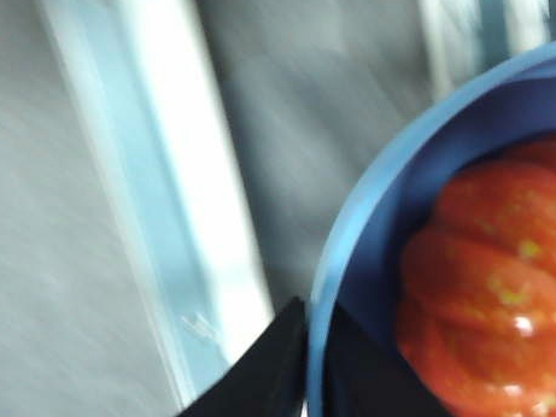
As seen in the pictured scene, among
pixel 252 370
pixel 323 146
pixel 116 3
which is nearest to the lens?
pixel 252 370

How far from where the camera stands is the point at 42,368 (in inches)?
9.48

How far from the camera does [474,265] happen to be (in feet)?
0.385

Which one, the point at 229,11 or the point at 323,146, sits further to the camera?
the point at 323,146

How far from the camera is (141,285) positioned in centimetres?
24.1

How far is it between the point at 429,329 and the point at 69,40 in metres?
0.167

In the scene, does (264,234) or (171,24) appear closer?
(171,24)

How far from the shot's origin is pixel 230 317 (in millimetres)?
256

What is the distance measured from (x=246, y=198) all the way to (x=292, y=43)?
7.0cm

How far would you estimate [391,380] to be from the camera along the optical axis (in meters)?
0.085

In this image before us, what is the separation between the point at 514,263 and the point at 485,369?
0.075ft

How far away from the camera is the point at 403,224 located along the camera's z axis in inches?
5.37

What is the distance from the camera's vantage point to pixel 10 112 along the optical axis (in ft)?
0.689

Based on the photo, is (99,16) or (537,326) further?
(99,16)

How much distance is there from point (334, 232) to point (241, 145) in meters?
0.140

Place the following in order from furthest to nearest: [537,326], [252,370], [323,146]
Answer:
[323,146] > [537,326] > [252,370]

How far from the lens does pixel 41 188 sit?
22.0 centimetres

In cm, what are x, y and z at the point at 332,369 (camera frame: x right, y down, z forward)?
(1.0, 2.9, 10.0)

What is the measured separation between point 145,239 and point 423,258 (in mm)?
142

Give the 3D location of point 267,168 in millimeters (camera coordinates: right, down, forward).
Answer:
(-5, -18, 240)

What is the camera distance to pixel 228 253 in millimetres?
247

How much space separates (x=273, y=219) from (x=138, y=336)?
0.078 meters

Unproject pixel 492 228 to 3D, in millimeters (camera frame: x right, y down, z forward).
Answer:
(48, 4, 120)
